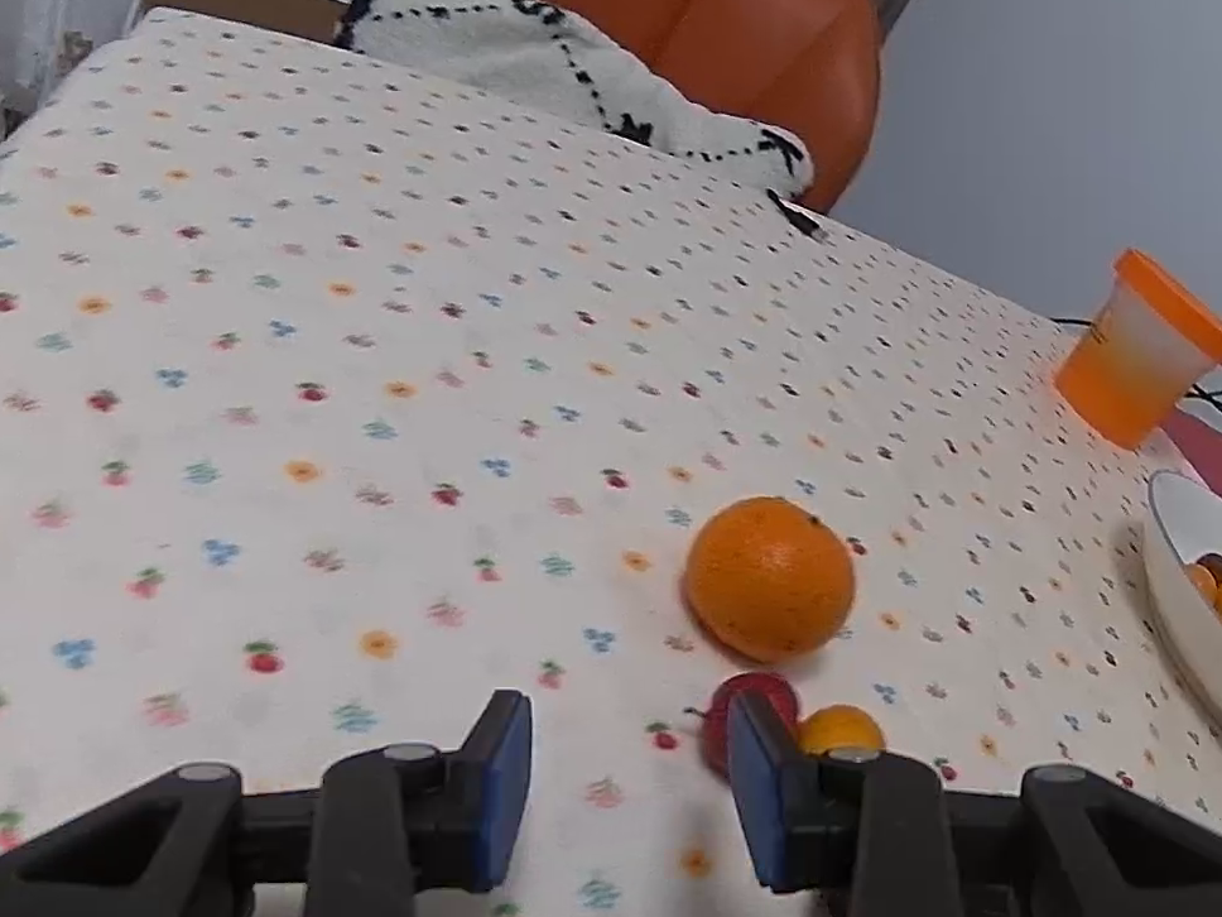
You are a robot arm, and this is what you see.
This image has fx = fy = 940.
check: width of the small orange fruit near (766,584) < 2 cm?
Answer: No
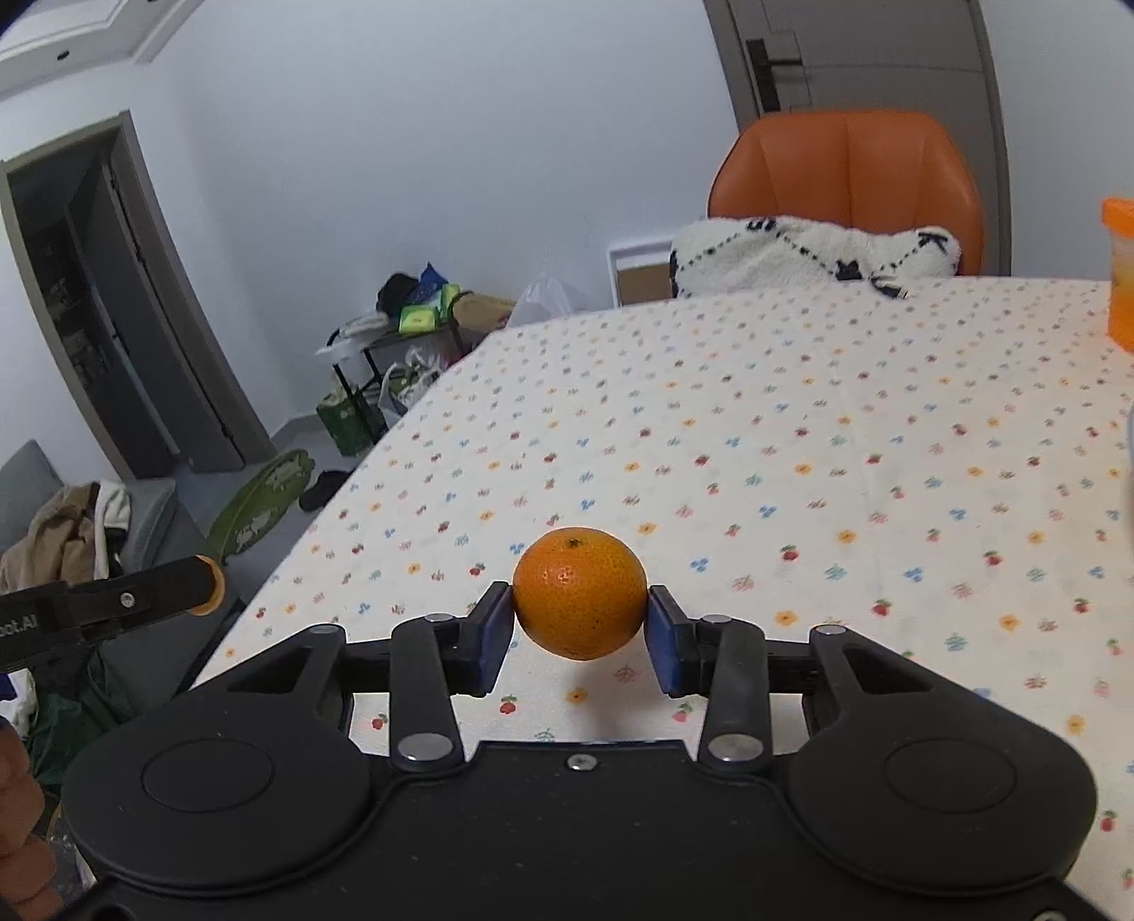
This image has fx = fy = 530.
check: width of the orange < 7.2 cm?
Answer: Yes
